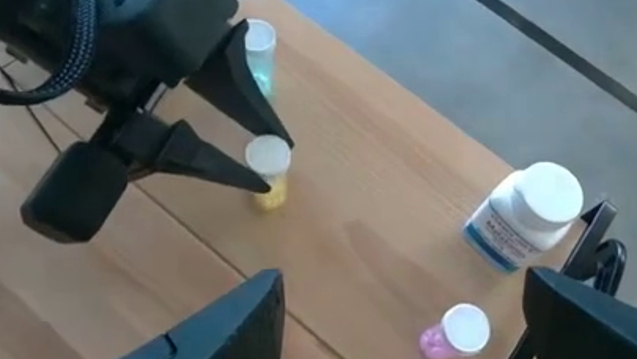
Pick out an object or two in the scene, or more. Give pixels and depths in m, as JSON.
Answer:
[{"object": "pale green bottle", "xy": [261, 59], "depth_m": 0.348}]

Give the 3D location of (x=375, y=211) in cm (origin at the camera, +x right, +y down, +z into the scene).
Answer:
(4.1, 2.3, 36.2)

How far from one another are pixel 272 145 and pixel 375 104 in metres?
0.127

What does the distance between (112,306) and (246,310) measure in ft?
1.383

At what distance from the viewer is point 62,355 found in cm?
43.8

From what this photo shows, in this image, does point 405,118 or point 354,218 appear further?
point 405,118

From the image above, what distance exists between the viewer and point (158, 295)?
0.467m

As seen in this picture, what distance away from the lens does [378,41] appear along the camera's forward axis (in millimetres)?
1738

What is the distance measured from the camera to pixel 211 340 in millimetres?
72

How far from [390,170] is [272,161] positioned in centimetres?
11.0

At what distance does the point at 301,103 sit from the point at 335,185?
0.240ft

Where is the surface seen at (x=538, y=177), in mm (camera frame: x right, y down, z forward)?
(129, -1, 289)

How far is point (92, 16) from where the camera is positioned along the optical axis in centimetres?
21.7

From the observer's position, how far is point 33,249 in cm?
47.5

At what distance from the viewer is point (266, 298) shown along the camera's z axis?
89 mm

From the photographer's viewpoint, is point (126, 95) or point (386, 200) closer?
point (126, 95)

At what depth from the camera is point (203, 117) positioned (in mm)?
383

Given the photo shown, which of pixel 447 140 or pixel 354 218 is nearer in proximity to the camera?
pixel 354 218
